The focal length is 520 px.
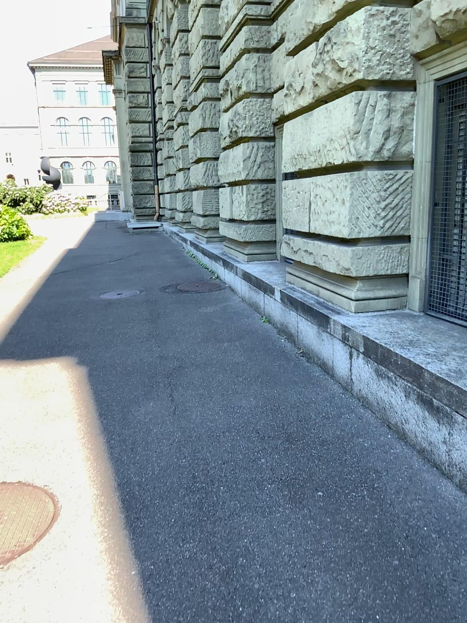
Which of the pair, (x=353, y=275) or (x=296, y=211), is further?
(x=296, y=211)

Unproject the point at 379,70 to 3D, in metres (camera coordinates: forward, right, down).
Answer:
(3.41, 0.97, -1.54)

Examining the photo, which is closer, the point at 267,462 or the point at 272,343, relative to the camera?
the point at 267,462

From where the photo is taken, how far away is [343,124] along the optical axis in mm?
3670

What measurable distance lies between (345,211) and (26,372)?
2805 millimetres

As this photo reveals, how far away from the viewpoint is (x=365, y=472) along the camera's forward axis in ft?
8.37

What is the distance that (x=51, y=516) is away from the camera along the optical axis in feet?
7.65

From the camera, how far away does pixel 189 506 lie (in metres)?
2.36

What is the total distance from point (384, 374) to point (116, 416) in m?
1.70

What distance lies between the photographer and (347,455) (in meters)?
2.71

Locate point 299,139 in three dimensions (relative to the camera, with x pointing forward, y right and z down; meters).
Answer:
(4.25, 0.55, -1.36)

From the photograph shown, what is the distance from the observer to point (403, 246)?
3668 millimetres

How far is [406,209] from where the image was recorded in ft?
11.8

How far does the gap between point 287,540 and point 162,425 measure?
128cm

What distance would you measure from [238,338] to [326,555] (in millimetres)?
2872

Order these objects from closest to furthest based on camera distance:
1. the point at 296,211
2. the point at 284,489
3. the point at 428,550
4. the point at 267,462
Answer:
the point at 428,550
the point at 284,489
the point at 267,462
the point at 296,211

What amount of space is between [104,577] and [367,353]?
1.95 meters

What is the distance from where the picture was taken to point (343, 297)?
400 centimetres

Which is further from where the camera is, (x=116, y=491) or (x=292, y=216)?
(x=292, y=216)

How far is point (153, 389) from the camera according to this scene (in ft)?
12.4

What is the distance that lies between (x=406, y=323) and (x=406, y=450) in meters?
0.92

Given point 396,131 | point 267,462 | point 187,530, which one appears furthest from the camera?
point 396,131

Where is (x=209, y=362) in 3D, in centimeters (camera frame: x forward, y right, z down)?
(423, -19, 47)
